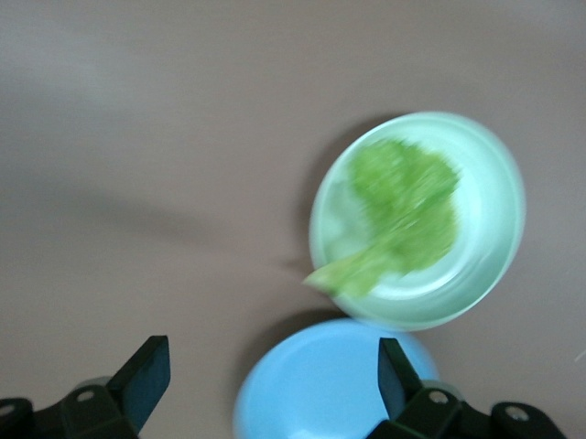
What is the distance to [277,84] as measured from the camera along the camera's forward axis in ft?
0.993

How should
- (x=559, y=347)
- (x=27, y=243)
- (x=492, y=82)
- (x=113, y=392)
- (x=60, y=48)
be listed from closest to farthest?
(x=113, y=392)
(x=60, y=48)
(x=27, y=243)
(x=492, y=82)
(x=559, y=347)

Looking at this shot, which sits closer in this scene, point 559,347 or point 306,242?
point 306,242

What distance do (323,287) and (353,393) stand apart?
11.7 centimetres

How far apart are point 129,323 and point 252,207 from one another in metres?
0.157

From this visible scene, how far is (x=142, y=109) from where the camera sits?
293 millimetres

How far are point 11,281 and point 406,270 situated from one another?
1.160 ft

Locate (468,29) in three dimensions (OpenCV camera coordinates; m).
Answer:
(0.153, -0.172, 0.313)

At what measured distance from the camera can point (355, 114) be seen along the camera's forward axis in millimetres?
316

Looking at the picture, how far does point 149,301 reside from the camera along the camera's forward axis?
325mm

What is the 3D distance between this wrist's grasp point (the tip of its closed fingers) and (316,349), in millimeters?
190

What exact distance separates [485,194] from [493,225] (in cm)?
3.2

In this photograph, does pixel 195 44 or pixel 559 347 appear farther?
pixel 559 347

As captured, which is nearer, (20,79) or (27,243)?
(20,79)

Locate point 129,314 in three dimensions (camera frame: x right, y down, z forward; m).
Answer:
(-0.153, 0.084, 0.325)

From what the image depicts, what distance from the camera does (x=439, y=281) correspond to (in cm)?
34.7

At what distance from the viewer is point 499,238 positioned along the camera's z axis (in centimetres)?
33.7

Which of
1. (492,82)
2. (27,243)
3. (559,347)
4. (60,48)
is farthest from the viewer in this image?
(559,347)

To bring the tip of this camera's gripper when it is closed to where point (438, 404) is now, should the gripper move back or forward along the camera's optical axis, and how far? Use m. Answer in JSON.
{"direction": "back", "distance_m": 0.064}

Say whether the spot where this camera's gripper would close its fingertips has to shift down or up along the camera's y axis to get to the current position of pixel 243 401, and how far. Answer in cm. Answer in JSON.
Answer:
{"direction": "down", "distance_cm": 10.5}

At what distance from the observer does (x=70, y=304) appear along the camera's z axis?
1.039 ft

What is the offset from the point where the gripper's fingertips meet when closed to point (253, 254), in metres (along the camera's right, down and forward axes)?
(-0.029, -0.033, 0.165)

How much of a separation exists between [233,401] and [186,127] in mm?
269

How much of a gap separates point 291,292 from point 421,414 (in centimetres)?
24.8

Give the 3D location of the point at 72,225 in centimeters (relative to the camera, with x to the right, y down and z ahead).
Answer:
(-19.3, 0.2, 30.4)

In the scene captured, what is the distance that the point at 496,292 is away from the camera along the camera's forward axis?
1.207ft

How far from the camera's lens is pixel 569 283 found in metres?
0.376
